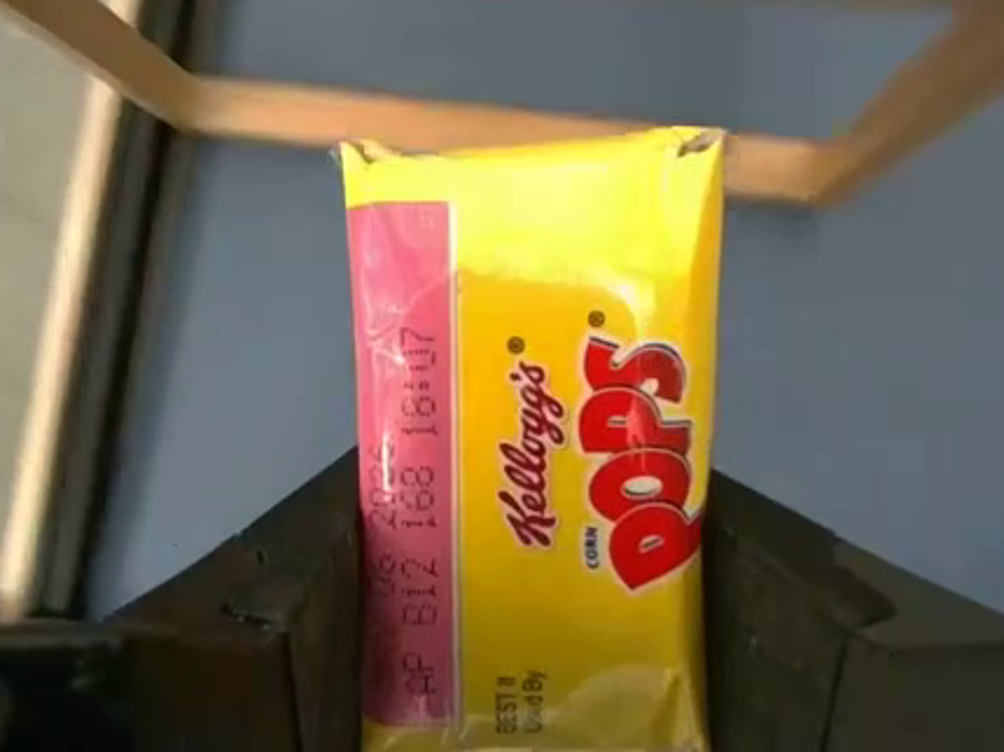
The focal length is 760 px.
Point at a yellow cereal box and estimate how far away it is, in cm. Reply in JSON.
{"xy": [535, 251], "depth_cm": 7.8}
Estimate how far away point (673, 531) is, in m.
0.08
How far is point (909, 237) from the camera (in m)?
0.27
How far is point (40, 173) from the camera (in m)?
1.29
